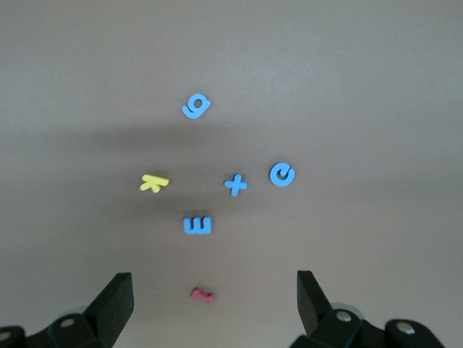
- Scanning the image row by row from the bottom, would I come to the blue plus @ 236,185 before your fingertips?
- no
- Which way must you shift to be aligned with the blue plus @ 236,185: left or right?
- right
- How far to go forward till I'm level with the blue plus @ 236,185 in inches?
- 8.4 inches
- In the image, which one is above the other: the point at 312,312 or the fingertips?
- the fingertips
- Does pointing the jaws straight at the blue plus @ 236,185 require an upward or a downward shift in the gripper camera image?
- up
